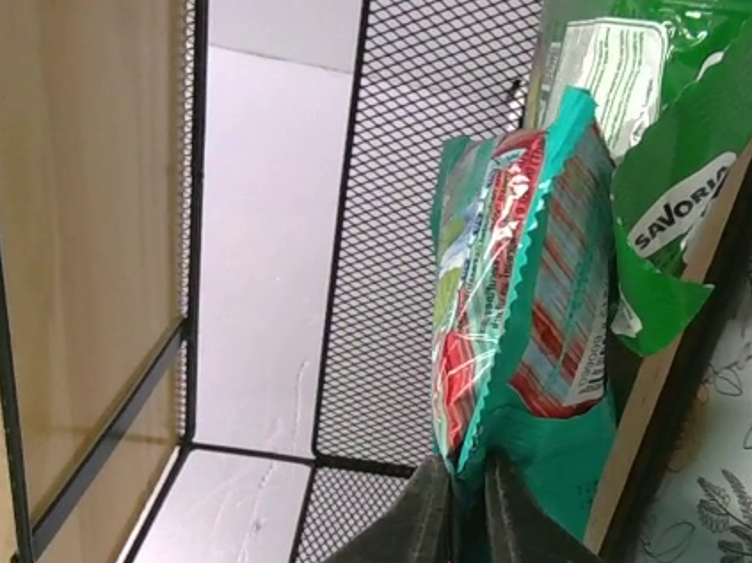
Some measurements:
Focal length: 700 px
1. What lateral offset do the fingertips have to make up to be aligned with the green bag at (685,43)? Report lengths in centimeters.
From here, 3.7 cm to the right.
2. What advance is still needed to bring the fingertips level with the green bag at (685,43)? Report lengths in centimeters.
About 3.8 cm.
3. How much further along its pointing direction must the tool tip go to reach the level of the teal bag at (520,212)? Report lengths in centimeters.
Roughly 2.2 cm ahead of the tips.
